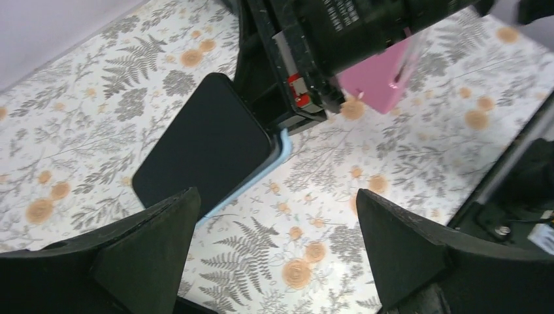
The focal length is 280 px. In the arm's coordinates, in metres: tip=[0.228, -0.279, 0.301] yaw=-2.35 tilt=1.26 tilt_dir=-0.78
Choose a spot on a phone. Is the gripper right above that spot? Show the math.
Phone: at (216, 152)
Where the gripper would land: (277, 245)
Gap right in the image ≈ -0.041 m
Gap up in the image ≈ 0.040 m
Image right, in the arm's axes = (cos(yaw), sin(yaw)) = (cos(-2.35), sin(-2.35)) = (-0.703, -0.711)
Image up, in the arm's axes = (-sin(yaw), cos(yaw)) = (0.711, -0.703)
Move = gap right × image right + gap up × image up = -0.041 × (-0.703, -0.711) + 0.040 × (0.711, -0.703) = (0.057, 0.001) m
Goal = tip + move = (0.228, -0.279) + (0.057, 0.001) = (0.285, -0.278) m
Length of the move = √(0.057² + 0.001²) = 0.057 m
Lined up (within 0.02 m)? 0.057 ≥ 0.02, so no
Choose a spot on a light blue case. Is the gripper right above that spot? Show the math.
Light blue case: at (285, 140)
Where the gripper would land: (277, 245)
Gap right in the image ≈ 0.007 m
Gap up in the image ≈ 0.048 m
Image right, in the arm's axes = (cos(yaw), sin(yaw)) = (cos(-2.35), sin(-2.35)) = (-0.703, -0.711)
Image up, in the arm's axes = (-sin(yaw), cos(yaw)) = (0.711, -0.703)
Move = gap right × image right + gap up × image up = 0.007 × (-0.703, -0.711) + 0.048 × (0.711, -0.703) = (0.029, -0.039) m
Goal = tip + move = (0.228, -0.279) + (0.029, -0.039) = (0.257, -0.318) m
Length of the move = √(0.029² + (-0.039)²) = 0.049 m
Lined up (within 0.02 m)? 0.049 ≥ 0.02, so no
